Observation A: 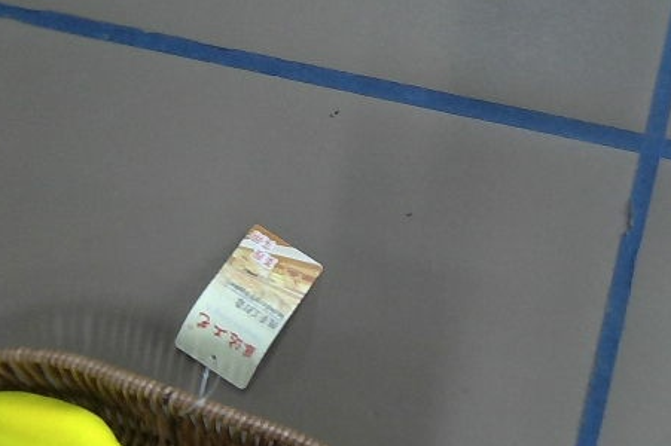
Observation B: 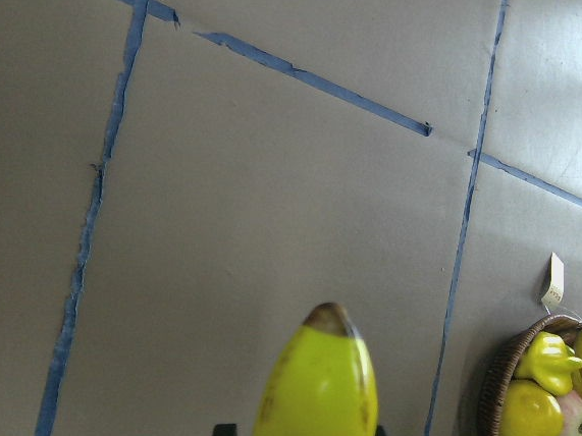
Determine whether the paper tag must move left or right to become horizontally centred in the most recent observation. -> Left
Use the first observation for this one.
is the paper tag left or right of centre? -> Left
